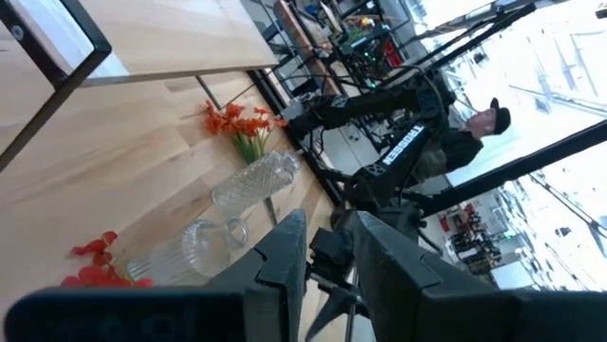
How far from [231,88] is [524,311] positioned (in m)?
0.694

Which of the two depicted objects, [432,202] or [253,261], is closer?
[253,261]

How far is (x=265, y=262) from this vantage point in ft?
0.222

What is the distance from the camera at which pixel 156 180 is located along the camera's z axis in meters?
0.386

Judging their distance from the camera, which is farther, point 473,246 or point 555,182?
point 473,246

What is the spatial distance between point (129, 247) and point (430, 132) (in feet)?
1.594

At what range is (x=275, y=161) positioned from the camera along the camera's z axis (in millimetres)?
425

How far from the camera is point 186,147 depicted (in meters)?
0.459

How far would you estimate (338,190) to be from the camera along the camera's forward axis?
0.851 meters

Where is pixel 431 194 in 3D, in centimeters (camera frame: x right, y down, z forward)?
(32.3, 5.2, 78.8)

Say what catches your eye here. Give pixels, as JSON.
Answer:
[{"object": "person", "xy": [479, 128]}]

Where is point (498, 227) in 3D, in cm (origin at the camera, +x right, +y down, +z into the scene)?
(247.1, 68.4, 390.2)

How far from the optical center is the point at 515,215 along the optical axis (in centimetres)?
380.8

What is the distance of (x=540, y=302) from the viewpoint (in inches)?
1.39

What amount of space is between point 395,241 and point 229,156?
492 millimetres

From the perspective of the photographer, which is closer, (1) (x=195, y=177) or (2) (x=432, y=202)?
(1) (x=195, y=177)

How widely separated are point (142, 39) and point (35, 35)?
88mm

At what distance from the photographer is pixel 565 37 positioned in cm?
343.0
